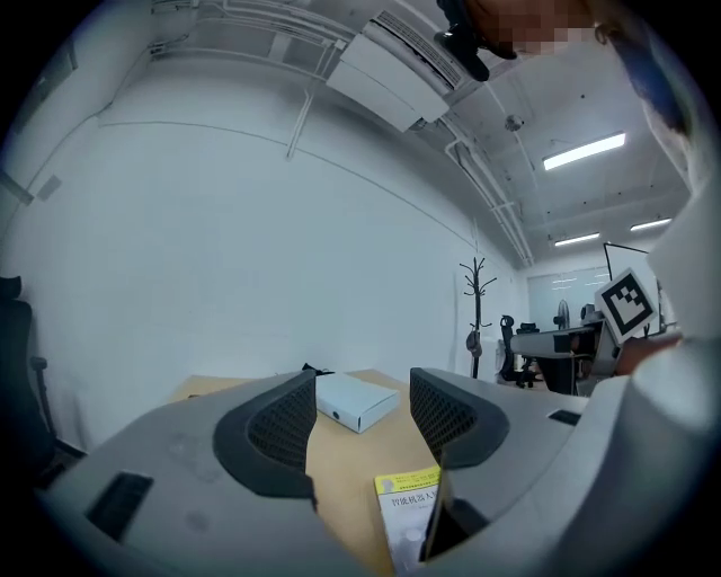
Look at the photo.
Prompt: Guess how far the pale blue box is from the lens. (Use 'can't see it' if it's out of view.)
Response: 46 cm

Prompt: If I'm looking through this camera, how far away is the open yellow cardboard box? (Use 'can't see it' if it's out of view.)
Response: can't see it

